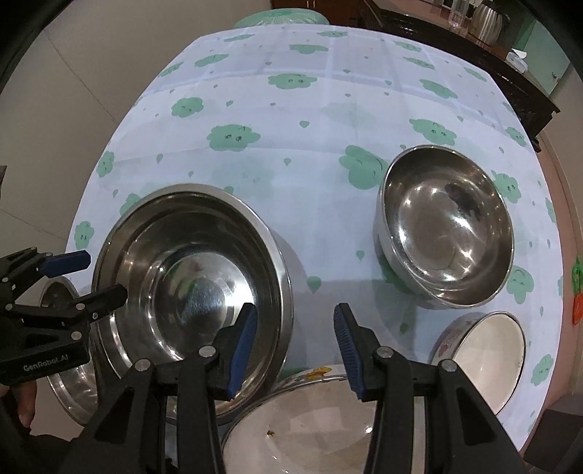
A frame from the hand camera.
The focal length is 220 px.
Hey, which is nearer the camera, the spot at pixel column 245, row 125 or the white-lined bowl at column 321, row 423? white-lined bowl at column 321, row 423
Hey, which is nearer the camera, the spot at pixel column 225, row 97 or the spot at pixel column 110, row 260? spot at pixel column 110, row 260
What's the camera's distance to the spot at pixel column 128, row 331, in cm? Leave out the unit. 15.4
